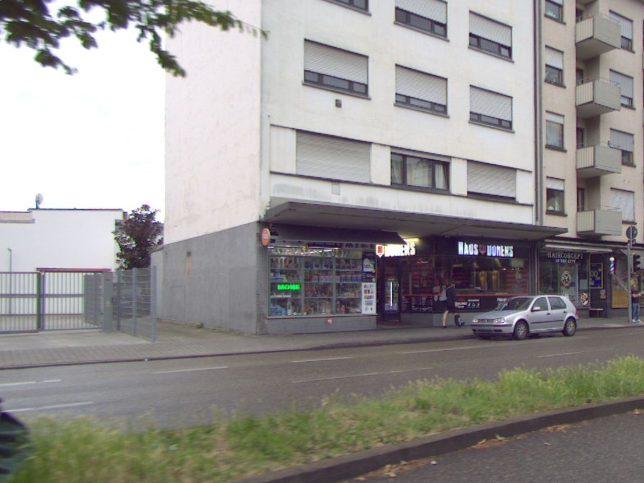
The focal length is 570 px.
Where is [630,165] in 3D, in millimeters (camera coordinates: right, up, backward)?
(16014, 3802, -28743)

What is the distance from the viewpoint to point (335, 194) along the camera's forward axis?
64.1ft

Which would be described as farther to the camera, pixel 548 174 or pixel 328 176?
pixel 548 174

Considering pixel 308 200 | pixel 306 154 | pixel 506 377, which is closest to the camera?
pixel 506 377

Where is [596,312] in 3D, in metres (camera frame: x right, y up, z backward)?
(13.77, -3.40, -27.60)

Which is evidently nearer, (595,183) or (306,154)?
(306,154)

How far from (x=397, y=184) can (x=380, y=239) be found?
8.03ft

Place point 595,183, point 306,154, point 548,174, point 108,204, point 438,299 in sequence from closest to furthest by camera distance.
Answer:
point 306,154, point 438,299, point 548,174, point 595,183, point 108,204

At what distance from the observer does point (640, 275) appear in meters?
31.7

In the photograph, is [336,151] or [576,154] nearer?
[336,151]

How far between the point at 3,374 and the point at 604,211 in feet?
79.3

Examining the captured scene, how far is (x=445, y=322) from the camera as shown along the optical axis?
21.3m

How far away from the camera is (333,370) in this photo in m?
10.1

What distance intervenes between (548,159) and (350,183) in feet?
35.7

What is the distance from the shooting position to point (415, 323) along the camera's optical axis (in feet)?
68.8

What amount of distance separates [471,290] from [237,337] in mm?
10520

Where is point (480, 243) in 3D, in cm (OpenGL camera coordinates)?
(655, -8, -2322)

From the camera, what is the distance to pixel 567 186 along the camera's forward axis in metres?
26.0

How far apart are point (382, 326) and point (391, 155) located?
245 inches

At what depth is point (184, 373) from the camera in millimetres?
10306

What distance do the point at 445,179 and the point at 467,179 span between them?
3.83 feet

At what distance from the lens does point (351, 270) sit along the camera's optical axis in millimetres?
20269

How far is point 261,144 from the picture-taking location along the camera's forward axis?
18325mm
